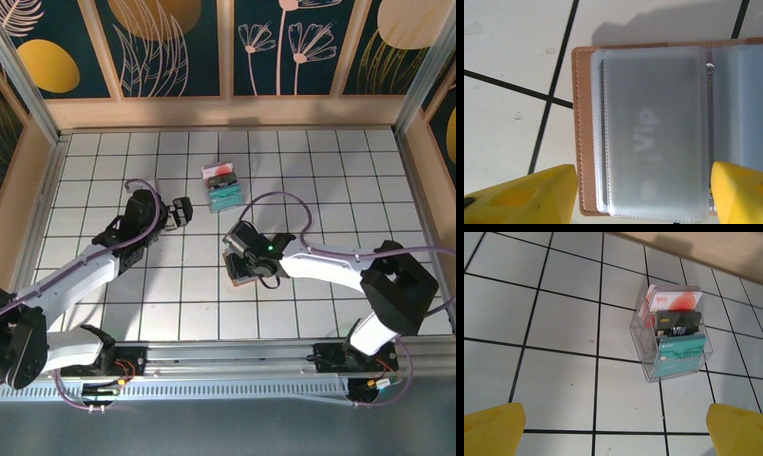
(1) Are my finger tips less than 120 millimetres off from the card holder @ [712, 120]? Write 1 for yes and 0 for no.
Solution: 1
